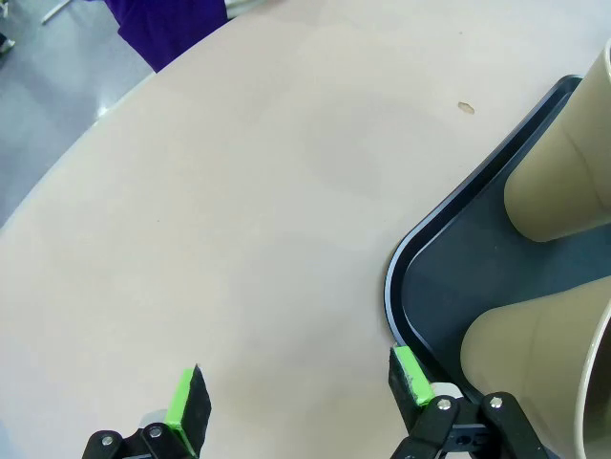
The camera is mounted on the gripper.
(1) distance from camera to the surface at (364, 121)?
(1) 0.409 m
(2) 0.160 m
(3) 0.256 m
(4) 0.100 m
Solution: (3)
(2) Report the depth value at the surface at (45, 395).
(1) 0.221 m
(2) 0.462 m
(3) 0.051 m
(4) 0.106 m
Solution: (1)
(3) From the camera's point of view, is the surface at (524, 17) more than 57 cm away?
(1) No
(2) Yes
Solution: (1)
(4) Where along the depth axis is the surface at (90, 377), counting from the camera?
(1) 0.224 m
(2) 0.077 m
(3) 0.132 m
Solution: (1)
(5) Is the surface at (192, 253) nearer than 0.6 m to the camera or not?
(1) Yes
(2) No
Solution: (1)
